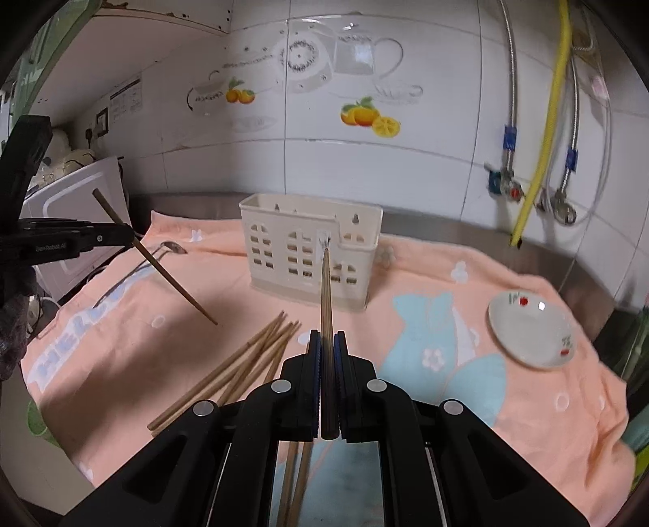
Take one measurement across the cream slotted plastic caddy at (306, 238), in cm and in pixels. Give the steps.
Actual size ≈ 15.5 cm
Edge pixels: (298, 300), (312, 198)
Apparent size = √((312 - 298)² + (300 - 198)²) = 103 px
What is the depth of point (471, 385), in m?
0.253
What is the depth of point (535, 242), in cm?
35.7
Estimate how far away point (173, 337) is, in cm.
30.3
